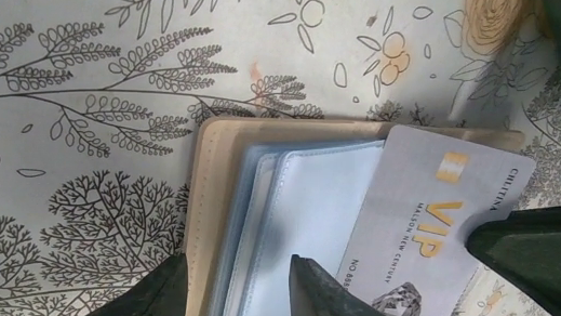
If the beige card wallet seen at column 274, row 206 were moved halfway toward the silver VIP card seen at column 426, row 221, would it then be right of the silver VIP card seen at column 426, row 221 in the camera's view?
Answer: no
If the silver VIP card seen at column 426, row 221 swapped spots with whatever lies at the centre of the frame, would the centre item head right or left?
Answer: right
